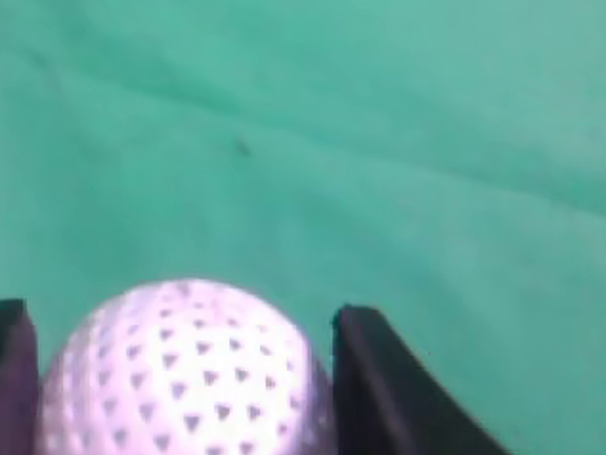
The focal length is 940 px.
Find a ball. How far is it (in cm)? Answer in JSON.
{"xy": [174, 438], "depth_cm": 9.9}
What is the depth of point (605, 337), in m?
0.25
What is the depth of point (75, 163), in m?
0.25
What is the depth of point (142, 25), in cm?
25.3
